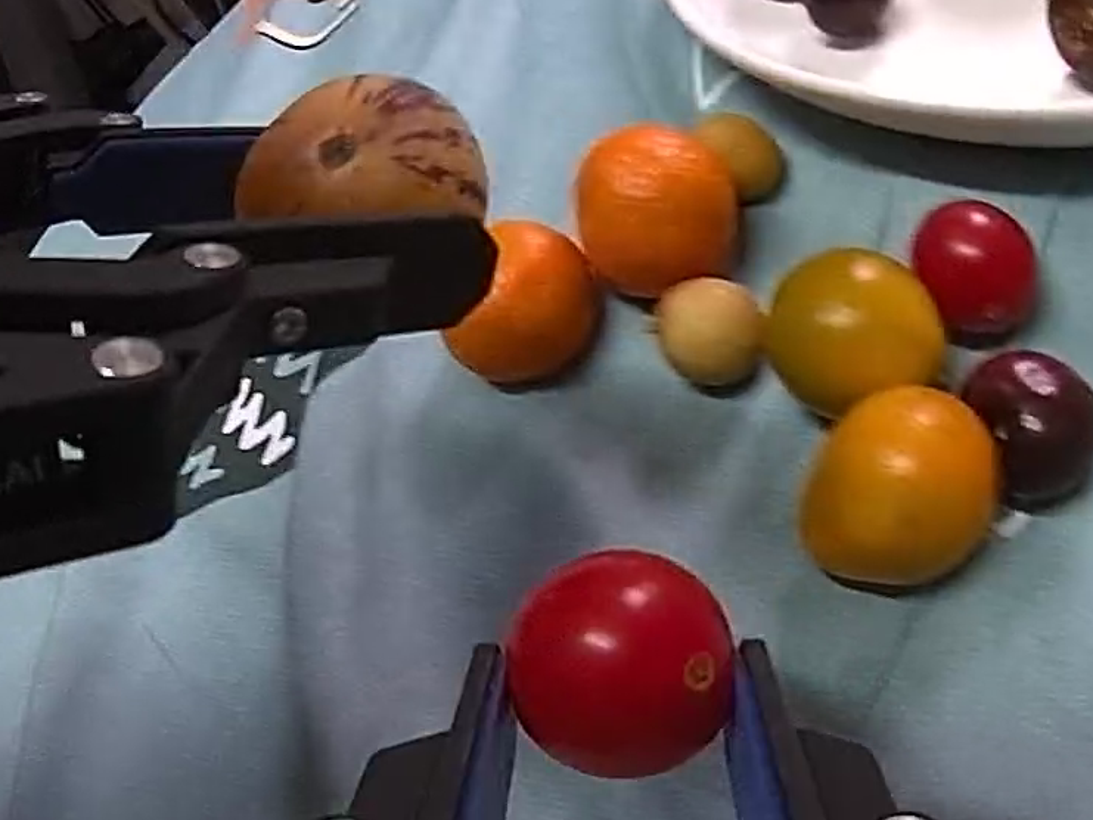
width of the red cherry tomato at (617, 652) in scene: 3 cm
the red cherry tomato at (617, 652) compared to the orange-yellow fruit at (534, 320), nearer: the red cherry tomato
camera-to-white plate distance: 24 cm
